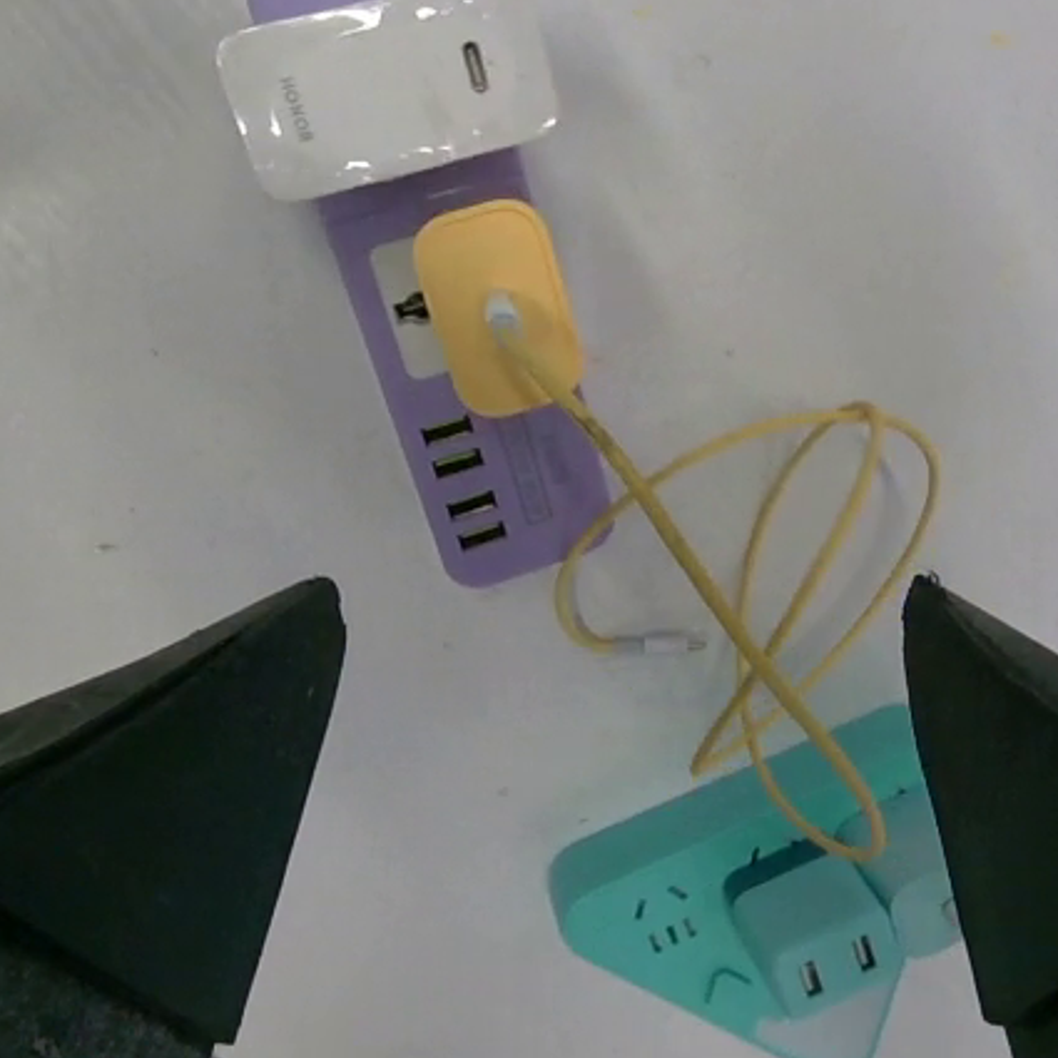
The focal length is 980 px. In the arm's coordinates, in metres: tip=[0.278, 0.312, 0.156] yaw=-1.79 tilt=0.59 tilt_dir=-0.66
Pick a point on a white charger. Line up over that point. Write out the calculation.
White charger: at (392, 88)
Where the gripper would land: (518, 413)
Error right in the picture: about -0.026 m
Error up in the picture: about 0.075 m
Picture right, in the arm's axes = (cos(yaw), sin(yaw)) = (cos(-1.79), sin(-1.79)) = (-0.217, -0.976)
Picture up, in the arm's axes = (-sin(yaw), cos(yaw)) = (0.976, -0.217)
Move = error right * picture right + error up * picture up = -0.026 * (-0.217, -0.976) + 0.075 * (0.976, -0.217) = (0.079, 0.009) m
Target = tip + move = (0.278, 0.312) + (0.079, 0.009) = (0.357, 0.321) m
Distance to move = sqrt(0.079^2 + 0.009^2) = 0.080 m
Lined up before the move (within 0.02 m)? 0.080 >= 0.02, so no
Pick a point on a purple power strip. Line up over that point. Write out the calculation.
Purple power strip: at (519, 489)
Where the gripper would land: (518, 413)
Error right in the picture: about -0.002 m
Error up in the picture: about -0.021 m
Picture right, in the arm's axes = (cos(yaw), sin(yaw)) = (cos(-1.79), sin(-1.79)) = (-0.217, -0.976)
Picture up, in the arm's axes = (-sin(yaw), cos(yaw)) = (0.976, -0.217)
Move = error right * picture right + error up * picture up = -0.002 * (-0.217, -0.976) + (-0.021) * (0.976, -0.217) = (-0.020, 0.007) m
Target = tip + move = (0.278, 0.312) + (-0.020, 0.007) = (0.258, 0.319) m
Distance to move = sqrt((-0.020)^2 + 0.007^2) = 0.021 m
Lined up before the move (within 0.02 m)? 0.021 >= 0.02, so no
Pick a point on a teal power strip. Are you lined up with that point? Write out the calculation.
Teal power strip: at (646, 887)
Where the gripper would land: (518, 413)
Error right in the picture: about 0.034 m
Error up in the picture: about -0.169 m
Picture right, in the arm's axes = (cos(yaw), sin(yaw)) = (cos(-1.79), sin(-1.79)) = (-0.217, -0.976)
Picture up, in the arm's axes = (-sin(yaw), cos(yaw)) = (0.976, -0.217)
Move = error right * picture right + error up * picture up = 0.034 * (-0.217, -0.976) + (-0.169) * (0.976, -0.217) = (-0.172, 0.003) m
Target = tip + move = (0.278, 0.312) + (-0.172, 0.003) = (0.106, 0.315) m
Distance to move = sqrt((-0.172)^2 + 0.003^2) = 0.172 m
Lined up (within 0.02 m)? 0.172 >= 0.02, so no
